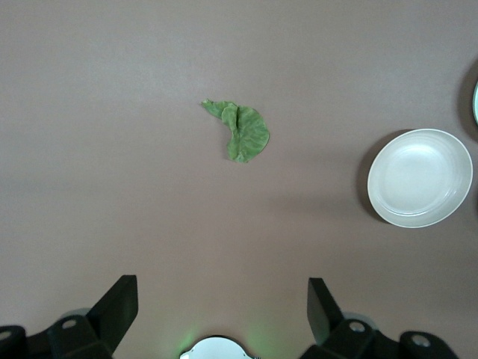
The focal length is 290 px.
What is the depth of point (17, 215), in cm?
63.6
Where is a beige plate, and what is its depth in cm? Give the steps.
Location: (419, 176)
Edges: (381, 217), (458, 140)
Apparent span = √((458 − 381)² + (217 − 140)²) = 109 px
Actual span ≈ 19.9 cm
Depth = focal length × actual span / apparent span = 290 × 19.9 / 109 = 52.9 cm
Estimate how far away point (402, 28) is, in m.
0.516
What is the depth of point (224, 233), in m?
0.627
